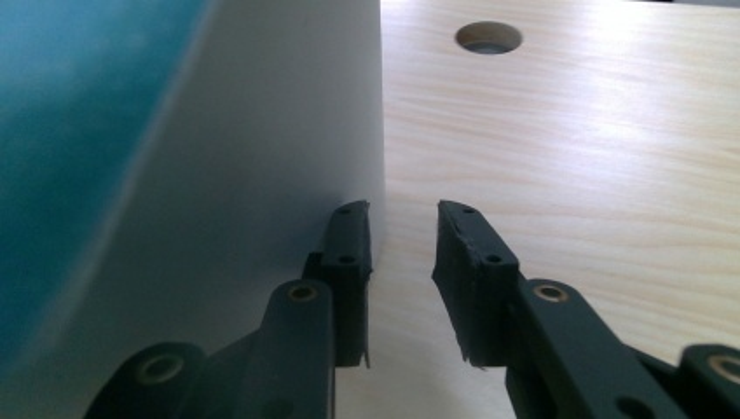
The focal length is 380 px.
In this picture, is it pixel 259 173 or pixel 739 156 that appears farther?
pixel 739 156

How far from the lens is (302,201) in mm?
95

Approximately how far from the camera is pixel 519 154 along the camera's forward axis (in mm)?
209

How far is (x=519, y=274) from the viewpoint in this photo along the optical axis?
0.076 meters

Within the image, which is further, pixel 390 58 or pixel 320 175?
pixel 390 58

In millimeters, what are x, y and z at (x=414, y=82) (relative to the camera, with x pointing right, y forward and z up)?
(31, 258, 86)

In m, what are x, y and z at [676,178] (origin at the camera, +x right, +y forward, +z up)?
(0.155, 0.190, 0.015)

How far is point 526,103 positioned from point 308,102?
0.617ft

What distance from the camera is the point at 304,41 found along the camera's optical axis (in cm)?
8.4

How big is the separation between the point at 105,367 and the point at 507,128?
0.217 metres

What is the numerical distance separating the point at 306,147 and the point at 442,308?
3.87 inches

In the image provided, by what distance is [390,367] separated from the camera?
0.476ft

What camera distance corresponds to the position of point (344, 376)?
0.145 meters

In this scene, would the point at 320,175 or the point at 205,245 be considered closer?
the point at 205,245

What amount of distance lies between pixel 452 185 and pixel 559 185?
5.4 centimetres

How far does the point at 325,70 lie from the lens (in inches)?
3.65

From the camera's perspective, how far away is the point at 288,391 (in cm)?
4.7

